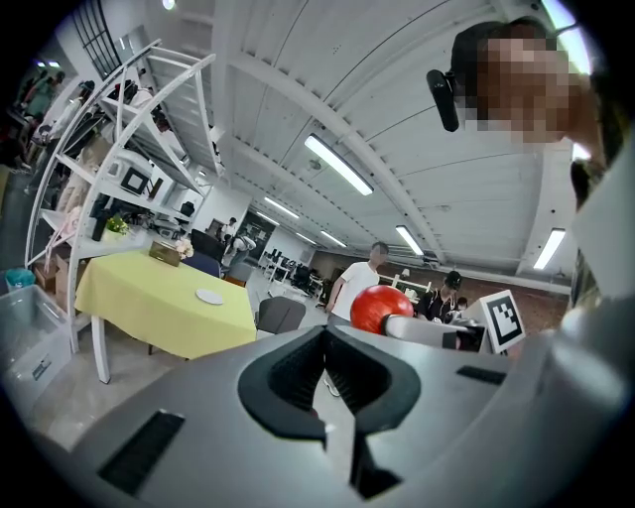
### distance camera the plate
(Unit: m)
approximately 0.67 m

